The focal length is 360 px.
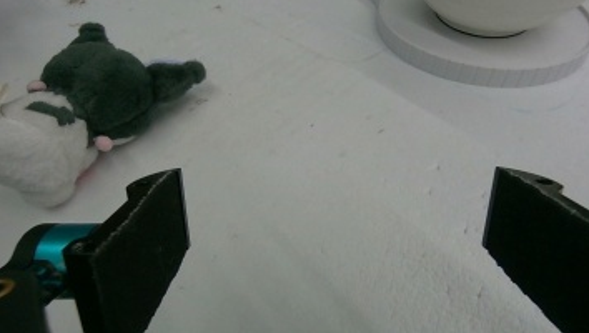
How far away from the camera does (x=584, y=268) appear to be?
0.069 meters

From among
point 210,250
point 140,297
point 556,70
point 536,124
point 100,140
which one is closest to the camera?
point 140,297

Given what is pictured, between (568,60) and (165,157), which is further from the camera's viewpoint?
(568,60)

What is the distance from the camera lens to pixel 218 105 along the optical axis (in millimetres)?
253

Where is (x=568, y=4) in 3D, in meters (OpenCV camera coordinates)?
(0.177, -0.105, 0.232)

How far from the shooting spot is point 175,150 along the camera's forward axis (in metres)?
0.225

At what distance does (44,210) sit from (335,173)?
163mm

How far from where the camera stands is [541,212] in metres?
0.080

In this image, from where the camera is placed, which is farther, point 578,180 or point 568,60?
point 568,60

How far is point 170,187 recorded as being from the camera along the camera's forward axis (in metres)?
0.089

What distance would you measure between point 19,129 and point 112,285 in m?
0.147

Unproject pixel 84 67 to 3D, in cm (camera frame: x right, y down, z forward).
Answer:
(-11.7, -5.5, 20.1)

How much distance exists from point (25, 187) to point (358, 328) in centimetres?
17.1

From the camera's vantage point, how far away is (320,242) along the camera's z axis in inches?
7.03

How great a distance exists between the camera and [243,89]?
26.4 cm

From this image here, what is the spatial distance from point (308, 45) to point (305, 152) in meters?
0.122

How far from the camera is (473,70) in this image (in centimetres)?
25.2

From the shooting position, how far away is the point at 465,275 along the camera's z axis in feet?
0.535

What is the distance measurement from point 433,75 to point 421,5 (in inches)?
3.38

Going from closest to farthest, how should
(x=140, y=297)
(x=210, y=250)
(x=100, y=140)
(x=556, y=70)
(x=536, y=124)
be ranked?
(x=140, y=297), (x=210, y=250), (x=100, y=140), (x=536, y=124), (x=556, y=70)

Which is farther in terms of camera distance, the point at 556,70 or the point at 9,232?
the point at 556,70

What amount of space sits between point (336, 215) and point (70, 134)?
143 mm

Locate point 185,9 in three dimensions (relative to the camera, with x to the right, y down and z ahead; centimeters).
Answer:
(-10.6, -15.3, 35.3)
